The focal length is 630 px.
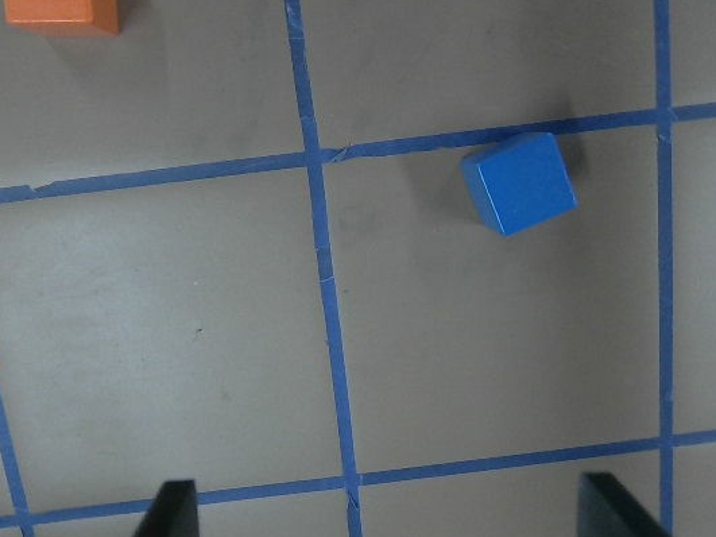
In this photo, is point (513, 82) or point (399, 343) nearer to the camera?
point (513, 82)

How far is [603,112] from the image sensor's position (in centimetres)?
42.4

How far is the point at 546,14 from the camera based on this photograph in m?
0.409

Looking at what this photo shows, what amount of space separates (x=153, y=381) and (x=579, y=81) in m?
0.358

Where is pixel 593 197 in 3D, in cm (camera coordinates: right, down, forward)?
(16.2, -4.9, 43.6)

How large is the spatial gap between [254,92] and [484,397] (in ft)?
0.883

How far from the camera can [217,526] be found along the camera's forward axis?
0.471m

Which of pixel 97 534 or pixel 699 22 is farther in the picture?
pixel 97 534

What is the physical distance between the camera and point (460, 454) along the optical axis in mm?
470

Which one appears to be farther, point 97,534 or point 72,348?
point 97,534

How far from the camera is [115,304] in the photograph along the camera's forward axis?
0.432 metres

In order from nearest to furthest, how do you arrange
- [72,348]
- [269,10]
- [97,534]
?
[269,10]
[72,348]
[97,534]

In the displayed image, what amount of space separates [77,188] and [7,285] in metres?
0.085

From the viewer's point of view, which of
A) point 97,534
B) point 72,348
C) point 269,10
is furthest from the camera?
point 97,534

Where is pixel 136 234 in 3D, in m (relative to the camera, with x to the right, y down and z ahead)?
(-0.151, -0.023, 0.423)

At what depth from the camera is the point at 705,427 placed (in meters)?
0.477

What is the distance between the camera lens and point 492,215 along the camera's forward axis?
395 millimetres

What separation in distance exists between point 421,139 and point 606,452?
0.272m

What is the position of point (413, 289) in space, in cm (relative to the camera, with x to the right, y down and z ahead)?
(3.9, 1.5, 44.2)

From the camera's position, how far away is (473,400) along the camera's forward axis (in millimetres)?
462

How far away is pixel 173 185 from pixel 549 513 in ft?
1.211

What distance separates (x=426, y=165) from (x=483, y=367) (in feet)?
0.497

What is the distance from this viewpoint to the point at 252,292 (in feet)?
1.429
